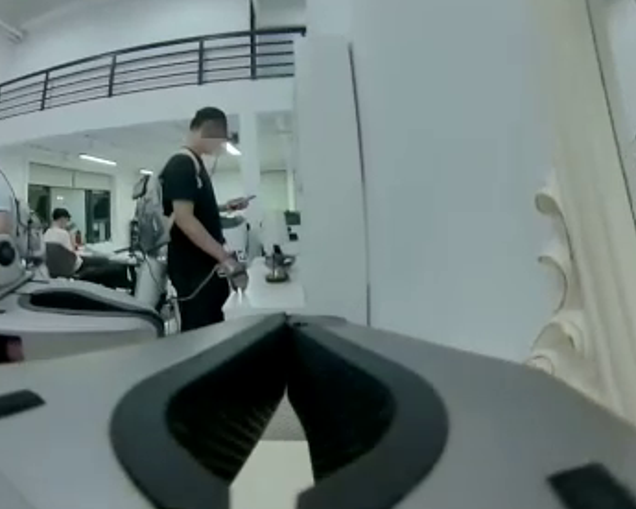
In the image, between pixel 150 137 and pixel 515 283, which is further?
pixel 150 137

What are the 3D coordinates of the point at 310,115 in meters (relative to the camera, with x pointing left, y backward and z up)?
(0.022, -1.016, 0.554)

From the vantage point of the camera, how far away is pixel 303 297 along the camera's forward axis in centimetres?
124.7

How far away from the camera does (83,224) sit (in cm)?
468.2

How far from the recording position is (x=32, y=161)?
3.860 metres

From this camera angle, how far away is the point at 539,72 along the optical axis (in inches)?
8.67

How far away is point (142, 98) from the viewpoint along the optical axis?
2957 millimetres

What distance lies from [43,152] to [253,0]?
16.014 ft

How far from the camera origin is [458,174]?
449 millimetres

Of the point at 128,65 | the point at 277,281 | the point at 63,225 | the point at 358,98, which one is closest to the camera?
the point at 358,98

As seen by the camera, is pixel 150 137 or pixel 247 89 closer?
pixel 247 89

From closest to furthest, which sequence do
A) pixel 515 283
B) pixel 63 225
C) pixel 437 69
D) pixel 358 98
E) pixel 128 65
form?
pixel 515 283 → pixel 437 69 → pixel 358 98 → pixel 63 225 → pixel 128 65

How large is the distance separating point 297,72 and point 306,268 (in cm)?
81.5

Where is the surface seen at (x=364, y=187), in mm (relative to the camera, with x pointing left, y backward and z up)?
(-189, -1093, 265)

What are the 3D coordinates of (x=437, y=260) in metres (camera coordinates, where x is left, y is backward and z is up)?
(-0.246, -0.568, -0.020)

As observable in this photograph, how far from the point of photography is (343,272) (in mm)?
1147

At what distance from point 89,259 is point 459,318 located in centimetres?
351.5

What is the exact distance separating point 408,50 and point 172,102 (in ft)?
11.896

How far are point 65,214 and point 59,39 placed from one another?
3.463 metres

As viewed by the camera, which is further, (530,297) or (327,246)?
(327,246)

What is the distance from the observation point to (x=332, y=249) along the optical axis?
1126 mm

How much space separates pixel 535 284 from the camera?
30.0 cm

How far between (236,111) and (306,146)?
2641 millimetres
